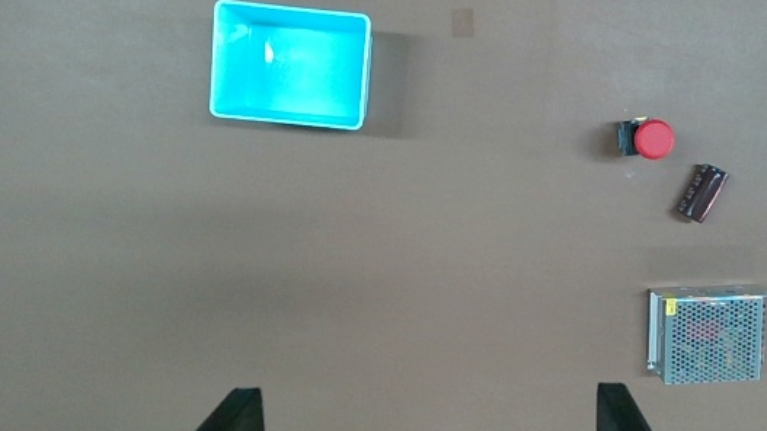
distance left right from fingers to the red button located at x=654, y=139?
right: 0.188 metres

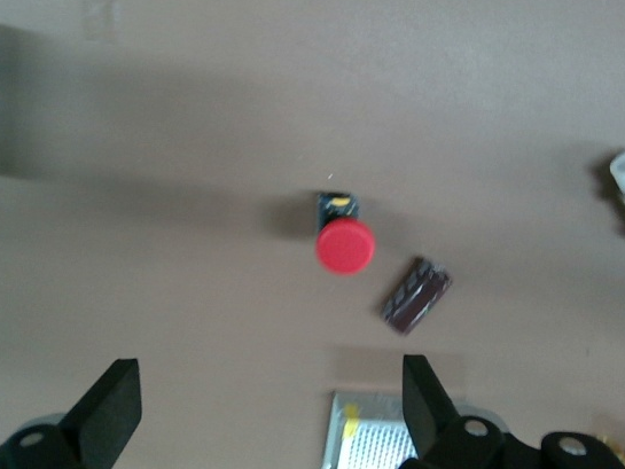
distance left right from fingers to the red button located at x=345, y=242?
right: 0.038 metres

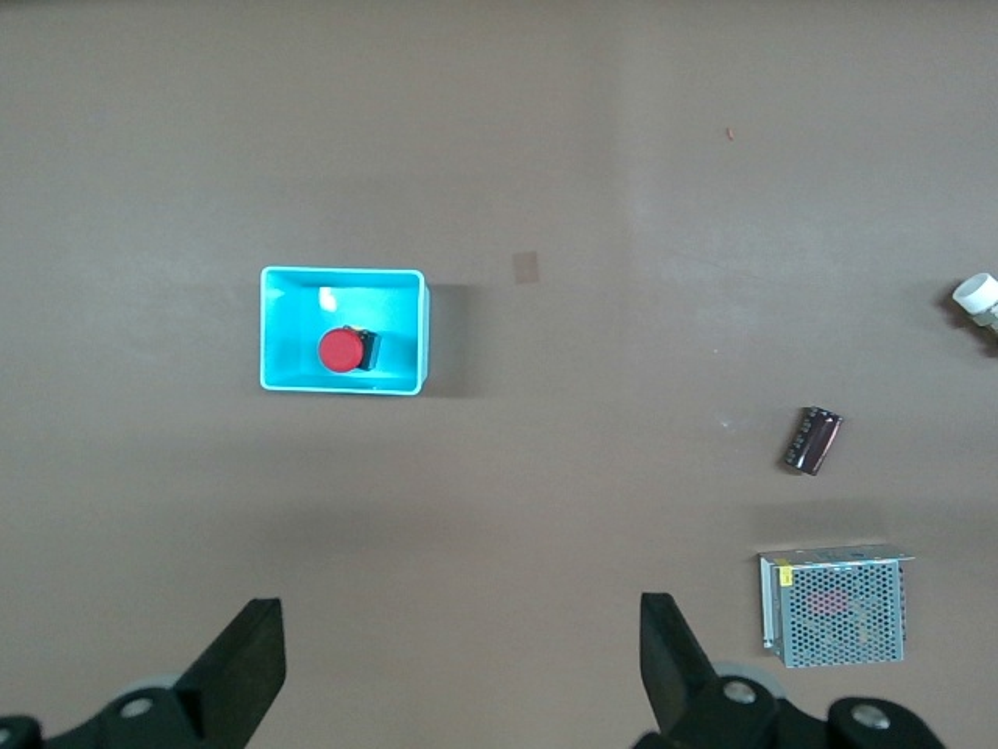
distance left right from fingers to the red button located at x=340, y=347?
left: 0.130 metres

